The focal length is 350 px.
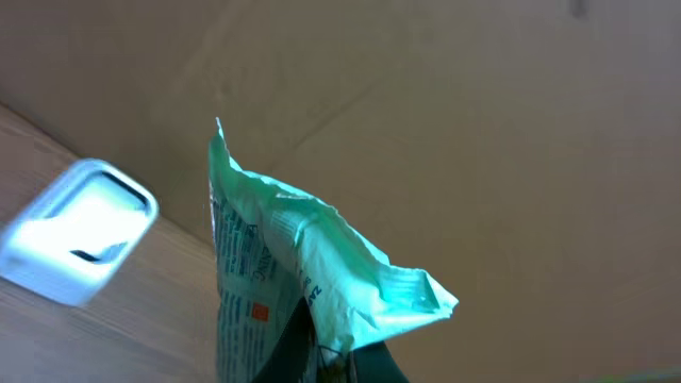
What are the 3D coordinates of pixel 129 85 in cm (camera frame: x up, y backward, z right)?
(11.5, -37.8, -23.0)

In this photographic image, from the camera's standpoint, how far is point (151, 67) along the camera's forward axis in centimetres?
36.0

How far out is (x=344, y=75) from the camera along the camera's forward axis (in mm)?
333

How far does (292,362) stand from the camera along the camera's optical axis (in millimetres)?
60

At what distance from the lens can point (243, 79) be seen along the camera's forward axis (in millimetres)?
351

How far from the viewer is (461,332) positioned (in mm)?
567

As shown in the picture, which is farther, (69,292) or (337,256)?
(69,292)

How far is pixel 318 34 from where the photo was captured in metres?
0.313

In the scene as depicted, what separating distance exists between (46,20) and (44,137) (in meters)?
0.139

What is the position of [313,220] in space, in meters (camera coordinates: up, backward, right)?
(-0.008, -0.089, -0.006)

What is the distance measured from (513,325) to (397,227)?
273mm

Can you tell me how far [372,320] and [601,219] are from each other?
44.1 cm

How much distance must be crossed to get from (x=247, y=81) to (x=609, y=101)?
0.347 metres

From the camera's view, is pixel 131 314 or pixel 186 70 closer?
pixel 186 70

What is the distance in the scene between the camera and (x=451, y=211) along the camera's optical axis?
16.44 inches

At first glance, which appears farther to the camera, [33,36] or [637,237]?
[637,237]

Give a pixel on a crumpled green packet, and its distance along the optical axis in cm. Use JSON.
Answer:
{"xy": [287, 255], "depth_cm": 9.0}

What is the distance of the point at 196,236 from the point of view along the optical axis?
502 mm
